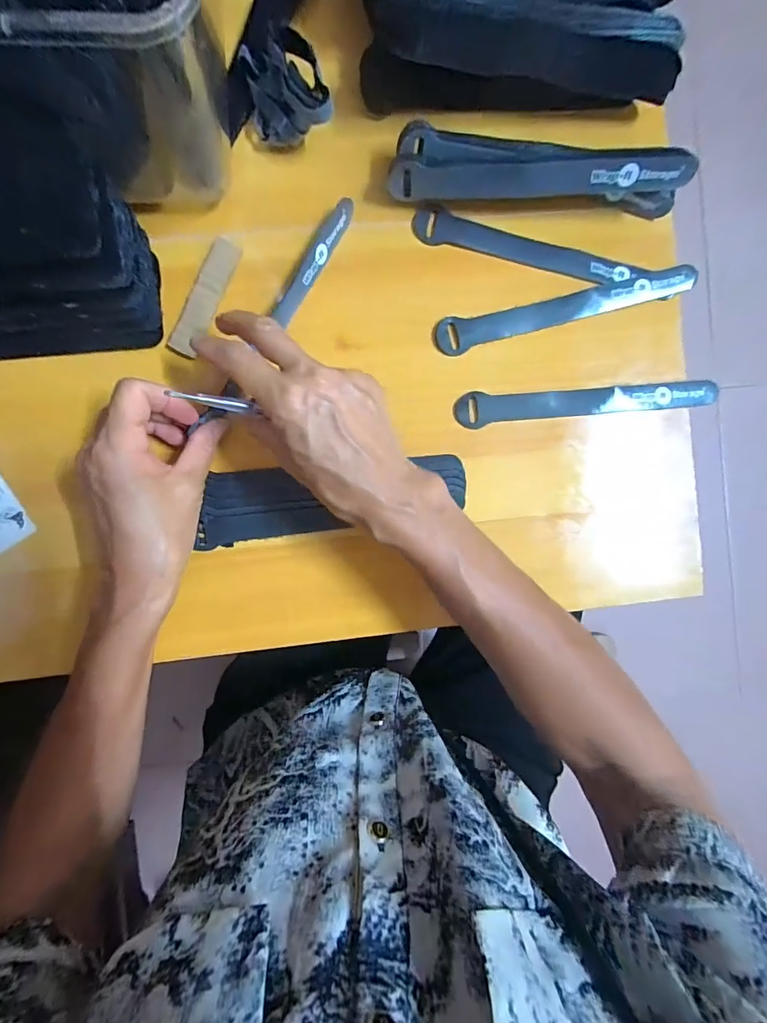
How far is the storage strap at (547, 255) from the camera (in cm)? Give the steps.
Opposite edges: (417, 208), (649, 277)
Actual size ≈ 18.0 cm
Size in pixels = √((649 - 417)² + (277 - 208)²) = 242 px
Focal length ≈ 450 px
Distance = focal length × actual size / size in pixels = 450 × 18.0 / 242 = 33.5 cm
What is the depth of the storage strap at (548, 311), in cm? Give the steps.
Opposite edges: (432, 341), (696, 281)
Actual size ≈ 20.2 cm
Size in pixels = √((696 - 432)² + (341 - 281)²) = 271 px
Distance = focal length × actual size / size in pixels = 450 × 20.2 / 271 = 33.5 cm
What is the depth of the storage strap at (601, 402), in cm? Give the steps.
Opposite edges: (453, 412), (717, 397)
Actual size ≈ 19.8 cm
Size in pixels = √((717 - 453)² + (412 - 397)²) = 264 px
Distance = focal length × actual size / size in pixels = 450 × 19.8 / 264 = 33.8 cm
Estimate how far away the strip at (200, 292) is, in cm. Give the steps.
Opposite edges: (230, 239), (178, 355)
Actual size ≈ 9.1 cm
Size in pixels = √((230 - 178)² + (355 - 239)²) = 127 px
Distance = focal length × actual size / size in pixels = 450 × 9.1 / 127 = 32.2 cm
